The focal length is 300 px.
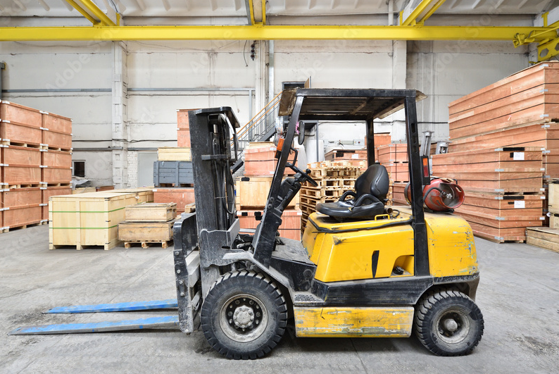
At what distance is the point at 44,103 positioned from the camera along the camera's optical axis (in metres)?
13.8

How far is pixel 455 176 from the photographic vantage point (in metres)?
9.69

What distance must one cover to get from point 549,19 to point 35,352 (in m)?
19.5

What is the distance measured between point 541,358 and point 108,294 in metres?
4.94

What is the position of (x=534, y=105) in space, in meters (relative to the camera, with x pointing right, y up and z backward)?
(6.64, 2.14, -8.04)

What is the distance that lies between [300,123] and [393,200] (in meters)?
9.80

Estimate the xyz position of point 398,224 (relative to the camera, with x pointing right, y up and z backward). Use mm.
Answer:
(1085, -338, -2844)

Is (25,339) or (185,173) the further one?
(185,173)

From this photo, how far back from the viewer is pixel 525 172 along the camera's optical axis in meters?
7.74

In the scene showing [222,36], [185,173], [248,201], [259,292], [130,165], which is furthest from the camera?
[130,165]

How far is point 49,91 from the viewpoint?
1377 cm

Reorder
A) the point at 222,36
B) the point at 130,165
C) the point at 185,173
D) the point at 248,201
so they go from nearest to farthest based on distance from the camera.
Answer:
the point at 248,201, the point at 185,173, the point at 222,36, the point at 130,165

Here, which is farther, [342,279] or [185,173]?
[185,173]

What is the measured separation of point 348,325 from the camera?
276 centimetres

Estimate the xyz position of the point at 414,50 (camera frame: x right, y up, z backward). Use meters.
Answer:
(6.39, 6.50, -14.41)

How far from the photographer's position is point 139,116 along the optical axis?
14.1m

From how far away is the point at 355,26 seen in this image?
11.6m

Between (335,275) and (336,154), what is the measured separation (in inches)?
302

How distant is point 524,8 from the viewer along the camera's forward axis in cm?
1354

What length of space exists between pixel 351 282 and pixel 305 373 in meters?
0.83

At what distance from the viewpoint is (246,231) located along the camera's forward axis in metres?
3.86

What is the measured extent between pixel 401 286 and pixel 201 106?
13.2 metres

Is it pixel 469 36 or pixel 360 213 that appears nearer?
pixel 360 213
